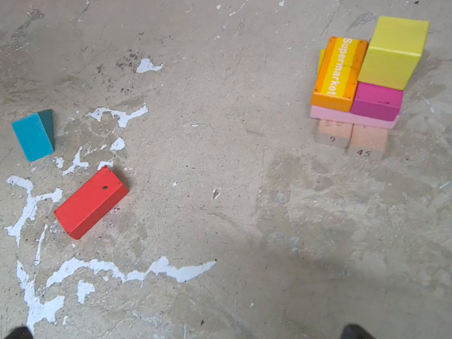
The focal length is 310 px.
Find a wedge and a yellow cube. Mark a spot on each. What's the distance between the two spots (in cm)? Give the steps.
Wedge: at (34, 133), depth ≈ 31.3 cm
Yellow cube: at (394, 51), depth ≈ 19.2 cm
Difference across the image ≈ 28.7 cm
Depth difference = 31.3 − 19.2 = 12.1 cm
Straight-line distance = √(difference across the image² + depth difference²) = √(28.7² + 12.1²) = 31.1 cm
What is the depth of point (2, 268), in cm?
27.2
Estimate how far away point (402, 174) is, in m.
0.23
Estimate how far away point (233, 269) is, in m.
0.23
